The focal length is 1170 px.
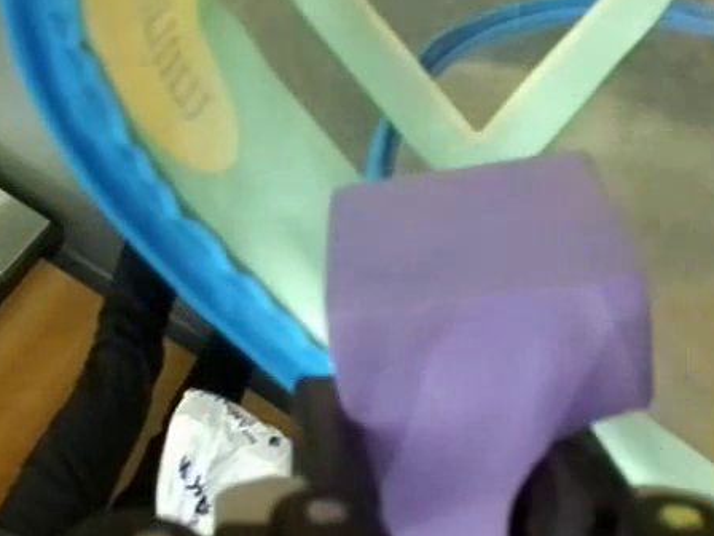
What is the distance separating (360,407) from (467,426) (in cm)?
1.4

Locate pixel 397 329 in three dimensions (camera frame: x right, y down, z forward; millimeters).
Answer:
(5, 8, 149)

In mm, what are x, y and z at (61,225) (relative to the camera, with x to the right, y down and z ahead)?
(-640, -92, 2485)

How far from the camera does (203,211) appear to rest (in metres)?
0.22

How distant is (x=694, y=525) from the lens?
12.8 cm

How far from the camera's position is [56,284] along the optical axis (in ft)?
7.88

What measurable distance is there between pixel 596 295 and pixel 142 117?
0.09 m

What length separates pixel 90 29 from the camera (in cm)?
18.7

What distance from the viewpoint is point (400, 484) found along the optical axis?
0.512 ft

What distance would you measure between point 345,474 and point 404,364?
0.063 ft

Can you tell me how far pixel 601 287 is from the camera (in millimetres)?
150

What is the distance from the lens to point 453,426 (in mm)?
153

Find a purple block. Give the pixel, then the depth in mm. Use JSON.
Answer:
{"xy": [466, 374], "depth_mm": 151}

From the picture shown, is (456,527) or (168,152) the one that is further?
(168,152)

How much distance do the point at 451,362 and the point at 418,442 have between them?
0.039 feet

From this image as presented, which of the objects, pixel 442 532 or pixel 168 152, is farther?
pixel 168 152

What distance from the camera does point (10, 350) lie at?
227.6 cm
